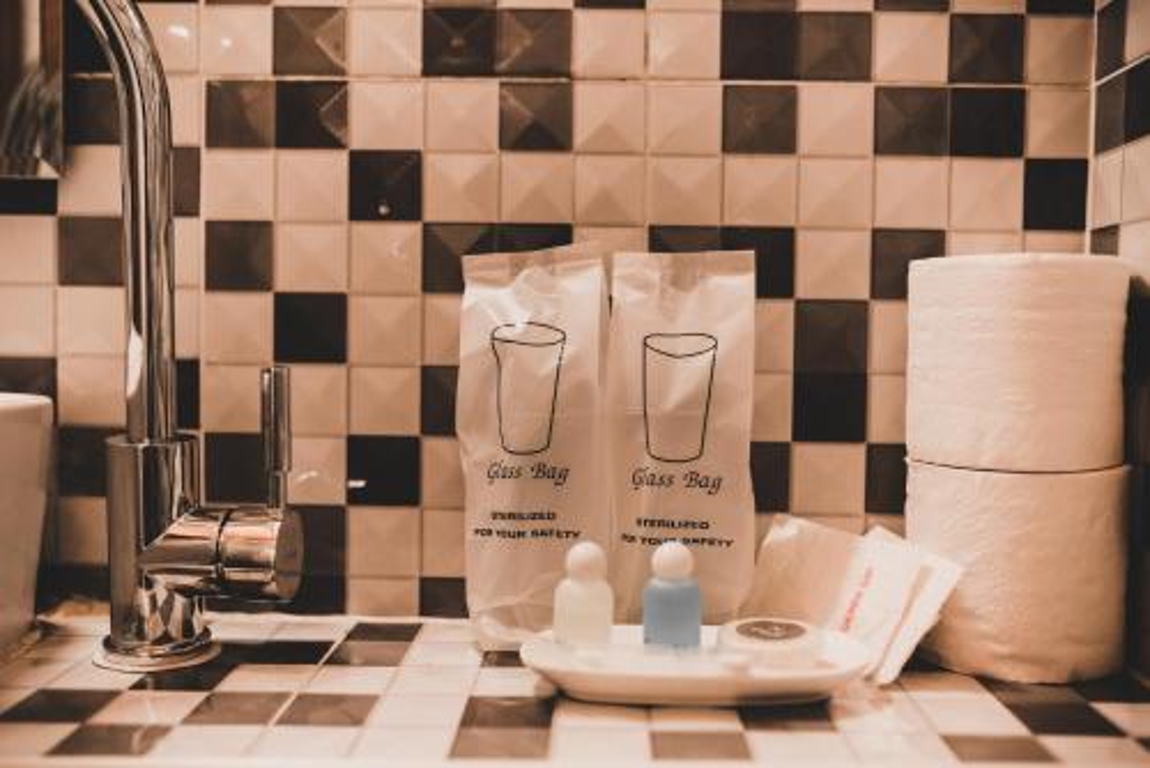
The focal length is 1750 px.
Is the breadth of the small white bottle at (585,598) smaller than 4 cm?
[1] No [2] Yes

2

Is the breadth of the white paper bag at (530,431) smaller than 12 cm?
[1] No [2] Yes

2

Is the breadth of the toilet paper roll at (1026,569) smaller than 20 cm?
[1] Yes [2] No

1

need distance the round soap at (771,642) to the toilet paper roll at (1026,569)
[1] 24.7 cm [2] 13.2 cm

2

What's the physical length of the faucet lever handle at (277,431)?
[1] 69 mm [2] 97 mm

1

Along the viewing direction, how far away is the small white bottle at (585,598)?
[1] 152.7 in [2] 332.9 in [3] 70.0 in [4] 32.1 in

4

